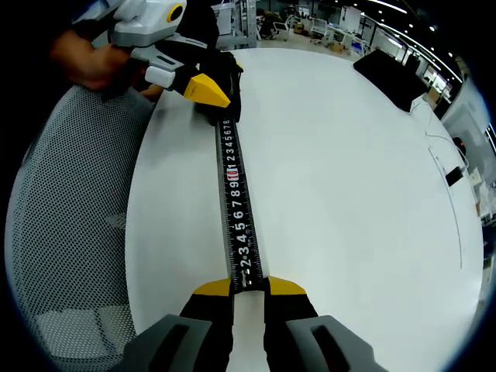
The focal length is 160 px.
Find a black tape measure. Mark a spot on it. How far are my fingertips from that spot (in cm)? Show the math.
Where the fingertips would meet: pixel (254, 271), depth: about 12.5 cm
Black tape measure: pixel (240, 236), depth: about 12.1 cm
Forward = object depth - fingertip depth = 12.1 - 12.5 = -0.4 cm
Right of the fingertips: about -1.1 cm
Down from the fingertips: about -3.1 cm
Straight-line distance = sqrt(forward^2 + right^2 + down^2) = sqrt((-0.4)^2 + (-1.1)^2 + (-3.1)^2) = 3.3 cm
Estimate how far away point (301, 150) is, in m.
0.177
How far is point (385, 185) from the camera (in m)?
0.158
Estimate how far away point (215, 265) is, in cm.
13.2
